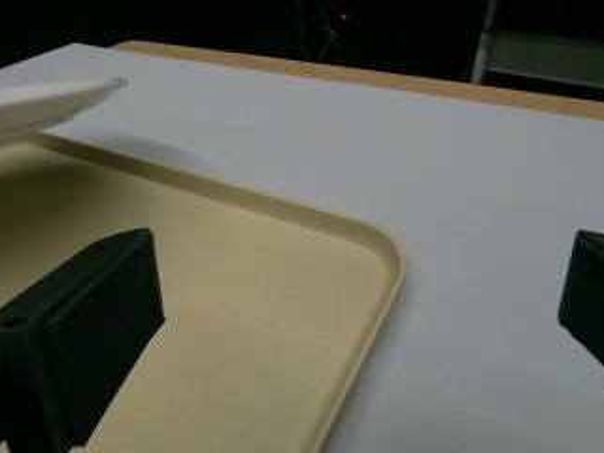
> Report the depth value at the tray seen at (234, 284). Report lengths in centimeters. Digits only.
26.6
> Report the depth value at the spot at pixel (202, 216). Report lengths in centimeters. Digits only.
31.7
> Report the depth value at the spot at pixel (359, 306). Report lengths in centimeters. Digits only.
24.7
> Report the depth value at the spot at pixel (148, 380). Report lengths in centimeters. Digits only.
22.0
